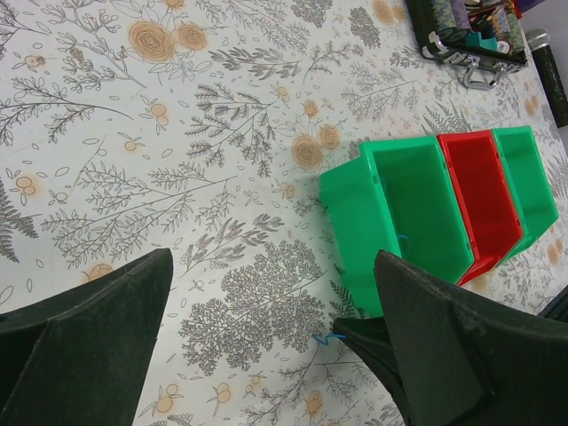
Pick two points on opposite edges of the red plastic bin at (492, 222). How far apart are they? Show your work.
Physical size ≈ 17.8 cm
Edges: (472, 132), (491, 268)
Size in the image = √((491 − 472)² + (268 − 132)²) = 137 px
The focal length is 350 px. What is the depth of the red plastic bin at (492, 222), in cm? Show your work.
Distance from the camera = focal length × physical size / size in the image = 350 × 17.8 / 137 = 45.5 cm
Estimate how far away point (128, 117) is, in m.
0.285
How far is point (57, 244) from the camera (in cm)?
24.3
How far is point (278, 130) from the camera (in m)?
0.363
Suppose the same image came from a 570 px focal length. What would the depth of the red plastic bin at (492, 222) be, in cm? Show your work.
Distance from the camera = focal length × physical size / size in the image = 570 × 17.8 / 137 = 74.1 cm
